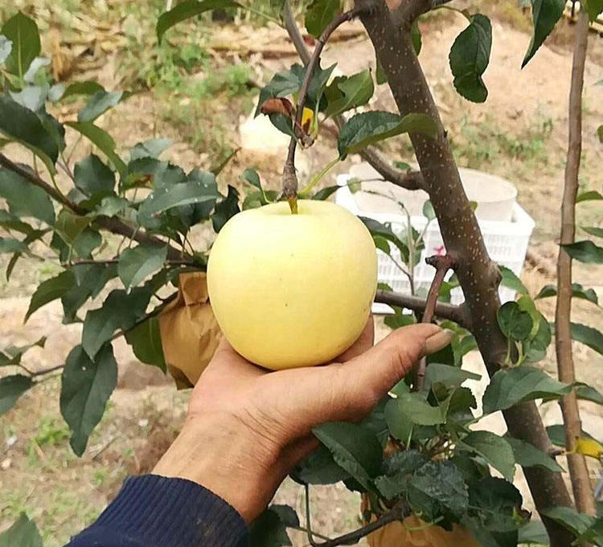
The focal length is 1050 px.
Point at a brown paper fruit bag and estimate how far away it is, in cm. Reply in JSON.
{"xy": [189, 330], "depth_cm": 68.9}
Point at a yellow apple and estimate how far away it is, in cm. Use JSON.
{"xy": [293, 282], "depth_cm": 52.8}
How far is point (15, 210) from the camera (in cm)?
65.0
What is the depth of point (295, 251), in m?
0.527
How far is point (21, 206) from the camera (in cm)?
64.6
